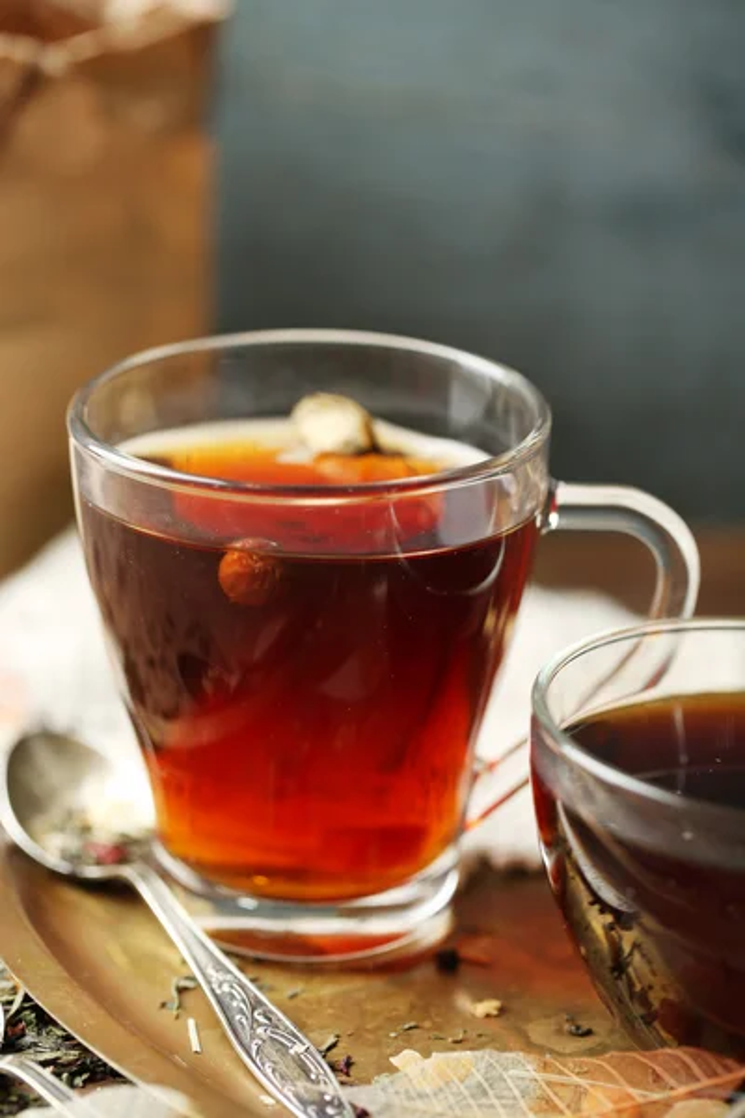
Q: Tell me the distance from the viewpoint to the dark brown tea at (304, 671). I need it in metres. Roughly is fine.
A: Close to 0.39 m.
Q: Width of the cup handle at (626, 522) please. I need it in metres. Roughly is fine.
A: 0.03 m
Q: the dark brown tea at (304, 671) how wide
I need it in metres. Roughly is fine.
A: I'd put it at 0.07 m.
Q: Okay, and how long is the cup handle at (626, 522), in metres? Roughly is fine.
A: around 0.06 m
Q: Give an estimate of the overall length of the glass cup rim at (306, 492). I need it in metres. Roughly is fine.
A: Best guess, 0.08 m.
